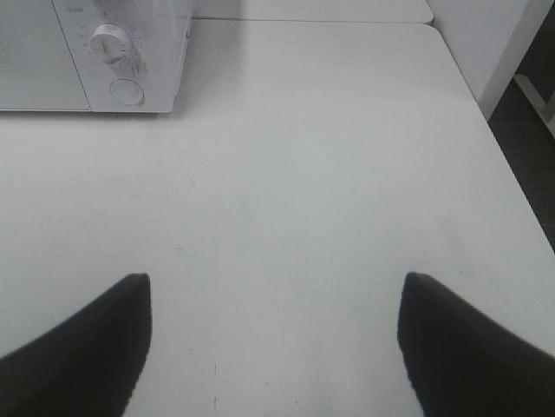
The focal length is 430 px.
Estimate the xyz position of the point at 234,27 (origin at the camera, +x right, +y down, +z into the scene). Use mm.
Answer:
(-65, -250, 664)

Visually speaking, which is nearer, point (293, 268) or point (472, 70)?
point (293, 268)

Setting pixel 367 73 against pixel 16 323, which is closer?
pixel 16 323

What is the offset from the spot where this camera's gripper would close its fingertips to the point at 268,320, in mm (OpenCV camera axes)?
(-7, 76, 241)

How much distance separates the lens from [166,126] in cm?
51.5

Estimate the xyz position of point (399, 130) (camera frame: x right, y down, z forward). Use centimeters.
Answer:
(14.8, -7.3, 52.5)

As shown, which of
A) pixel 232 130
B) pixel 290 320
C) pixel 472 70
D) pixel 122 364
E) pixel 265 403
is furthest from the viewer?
pixel 472 70

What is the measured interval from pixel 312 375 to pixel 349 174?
0.720 ft

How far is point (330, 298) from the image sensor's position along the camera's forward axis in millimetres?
376

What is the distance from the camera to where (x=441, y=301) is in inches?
3.90

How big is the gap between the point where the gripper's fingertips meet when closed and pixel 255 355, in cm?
24.3

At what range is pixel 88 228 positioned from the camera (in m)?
0.417

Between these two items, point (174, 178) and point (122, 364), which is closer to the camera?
point (122, 364)

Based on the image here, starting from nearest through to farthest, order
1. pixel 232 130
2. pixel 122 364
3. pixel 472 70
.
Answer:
1. pixel 122 364
2. pixel 232 130
3. pixel 472 70

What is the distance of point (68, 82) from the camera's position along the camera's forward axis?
47.1cm

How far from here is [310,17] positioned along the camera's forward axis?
69.2 centimetres

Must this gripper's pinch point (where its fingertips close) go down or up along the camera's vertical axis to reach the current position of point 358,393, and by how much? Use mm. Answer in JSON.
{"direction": "down", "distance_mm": 120}

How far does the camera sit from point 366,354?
13.63 inches

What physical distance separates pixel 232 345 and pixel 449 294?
275mm

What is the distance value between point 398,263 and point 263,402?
17.1cm

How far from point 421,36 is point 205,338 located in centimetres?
55.4

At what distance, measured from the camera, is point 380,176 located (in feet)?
1.554

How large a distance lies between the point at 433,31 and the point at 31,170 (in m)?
0.592

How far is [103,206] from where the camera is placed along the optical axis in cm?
43.5

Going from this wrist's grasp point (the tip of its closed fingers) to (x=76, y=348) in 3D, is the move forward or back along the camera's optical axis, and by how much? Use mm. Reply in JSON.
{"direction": "back", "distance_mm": 42}

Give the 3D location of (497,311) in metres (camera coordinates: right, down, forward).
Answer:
(0.189, 0.103, 0.376)

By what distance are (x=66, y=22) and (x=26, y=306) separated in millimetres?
263
